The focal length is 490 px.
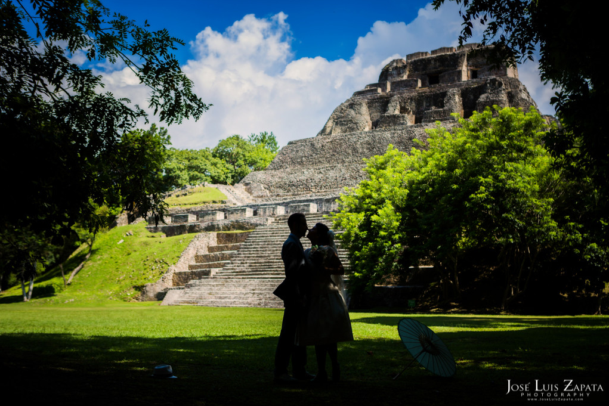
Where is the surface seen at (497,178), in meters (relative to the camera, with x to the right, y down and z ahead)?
(5.41, -0.69, 13.62)

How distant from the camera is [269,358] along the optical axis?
18.7 feet

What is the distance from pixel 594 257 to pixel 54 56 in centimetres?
1274

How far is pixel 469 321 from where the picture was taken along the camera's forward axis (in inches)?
419

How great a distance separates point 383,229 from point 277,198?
20549 mm

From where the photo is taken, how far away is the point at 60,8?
18.5 feet

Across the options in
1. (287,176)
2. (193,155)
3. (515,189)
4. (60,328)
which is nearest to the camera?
(60,328)

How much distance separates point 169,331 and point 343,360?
13.7ft

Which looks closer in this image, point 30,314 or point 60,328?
point 60,328

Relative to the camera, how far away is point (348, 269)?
1567cm

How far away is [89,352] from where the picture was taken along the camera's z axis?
6052 mm

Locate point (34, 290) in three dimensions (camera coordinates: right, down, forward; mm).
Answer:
(-11482, 3700, 20632)

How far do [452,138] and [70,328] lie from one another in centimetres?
1482

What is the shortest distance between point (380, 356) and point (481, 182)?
30.0 feet

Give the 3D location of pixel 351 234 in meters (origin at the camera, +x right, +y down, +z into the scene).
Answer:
(1.49, 1.00, 15.39)

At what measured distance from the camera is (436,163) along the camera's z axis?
1589 cm

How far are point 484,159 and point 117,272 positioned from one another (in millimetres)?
14919

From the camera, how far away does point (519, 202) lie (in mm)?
13121

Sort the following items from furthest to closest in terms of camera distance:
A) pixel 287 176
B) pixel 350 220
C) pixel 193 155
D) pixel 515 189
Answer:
pixel 193 155, pixel 287 176, pixel 350 220, pixel 515 189

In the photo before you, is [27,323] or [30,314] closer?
[27,323]

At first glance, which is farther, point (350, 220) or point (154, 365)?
point (350, 220)

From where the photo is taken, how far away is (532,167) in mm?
14176

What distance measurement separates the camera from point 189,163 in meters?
43.8
